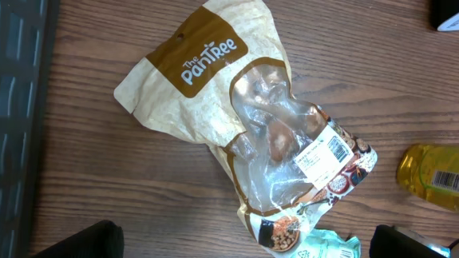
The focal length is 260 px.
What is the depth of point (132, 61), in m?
0.236
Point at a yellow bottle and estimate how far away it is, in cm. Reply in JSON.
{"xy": [448, 174], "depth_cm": 23.4}
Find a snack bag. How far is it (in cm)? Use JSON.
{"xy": [205, 91], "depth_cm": 20.1}
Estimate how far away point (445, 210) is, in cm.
30.7
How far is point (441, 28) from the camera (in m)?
0.277
